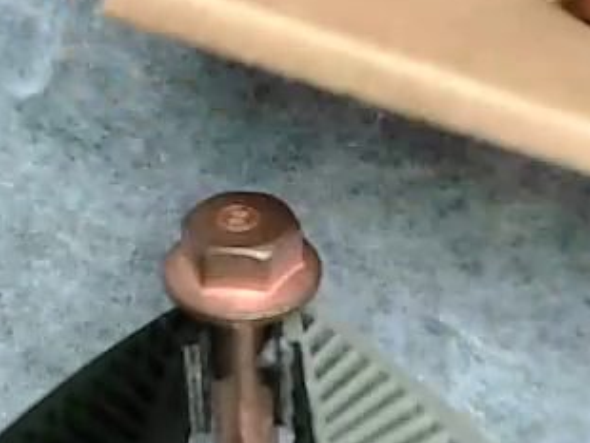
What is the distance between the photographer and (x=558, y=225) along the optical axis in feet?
0.452

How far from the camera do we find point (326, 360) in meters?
0.113

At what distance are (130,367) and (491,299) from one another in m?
0.063

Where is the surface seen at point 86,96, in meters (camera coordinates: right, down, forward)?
(-0.032, -0.019, 0.128)

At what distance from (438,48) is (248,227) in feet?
0.129

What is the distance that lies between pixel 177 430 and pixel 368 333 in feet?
0.146

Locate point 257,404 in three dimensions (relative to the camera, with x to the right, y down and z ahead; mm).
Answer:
(-5, 26, 123)

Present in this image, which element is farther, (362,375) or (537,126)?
(362,375)

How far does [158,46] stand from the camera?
124 mm

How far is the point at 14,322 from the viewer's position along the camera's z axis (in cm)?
14.8

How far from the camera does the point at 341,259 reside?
0.463 ft

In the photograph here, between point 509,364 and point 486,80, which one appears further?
point 509,364

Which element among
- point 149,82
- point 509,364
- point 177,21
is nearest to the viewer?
point 177,21

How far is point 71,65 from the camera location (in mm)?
126

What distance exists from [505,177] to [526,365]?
37 mm

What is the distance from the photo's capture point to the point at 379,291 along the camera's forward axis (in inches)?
5.67

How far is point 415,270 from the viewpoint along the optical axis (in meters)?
0.142
